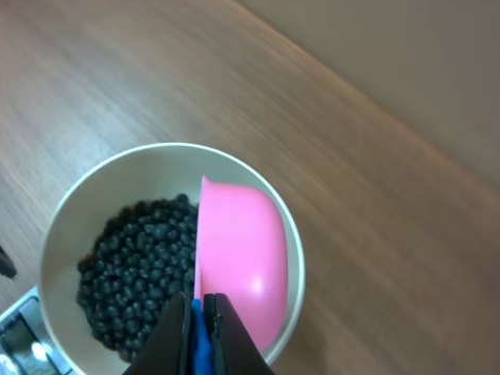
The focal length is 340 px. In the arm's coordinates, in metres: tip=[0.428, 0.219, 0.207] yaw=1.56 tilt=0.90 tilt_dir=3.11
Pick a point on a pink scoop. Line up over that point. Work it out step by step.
Pink scoop: at (241, 243)
Where the gripper would land: (196, 342)
Error right in the picture: about 0.014 m
Error up in the picture: about 0.025 m
Picture right, in the arm's axes = (cos(yaw), sin(yaw)) = (cos(1.56), sin(1.56)) = (0.011, 1.000)
Picture up, in the arm's axes = (-sin(yaw), cos(yaw)) = (-1.000, 0.011)
Move = error right * picture right + error up * picture up = 0.014 * (0.011, 1.000) + 0.025 * (-1.000, 0.011) = (-0.025, 0.014) m
Goal = tip + move = (0.428, 0.219) + (-0.025, 0.014) = (0.403, 0.233) m
Length of the move = sqrt((-0.025)^2 + 0.014^2) = 0.029 m
Lined up already (within 0.02 m)? 0.029 >= 0.02, so no
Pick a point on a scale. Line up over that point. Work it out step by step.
Scale: at (14, 348)
Where the gripper would land: (196, 342)
Error right in the picture: about -0.142 m
Error up in the picture: about -0.007 m
Picture right, in the arm's axes = (cos(yaw), sin(yaw)) = (cos(1.56), sin(1.56)) = (0.011, 1.000)
Picture up, in the arm's axes = (-sin(yaw), cos(yaw)) = (-1.000, 0.011)
Move = error right * picture right + error up * picture up = -0.142 * (0.011, 1.000) + (-0.007) * (-1.000, 0.011) = (0.005, -0.142) m
Goal = tip + move = (0.428, 0.219) + (0.005, -0.142) = (0.433, 0.077) m
Length of the move = sqrt(0.005^2 + (-0.142)^2) = 0.142 m
Lined up already (within 0.02 m)? 0.142 >= 0.02, so no
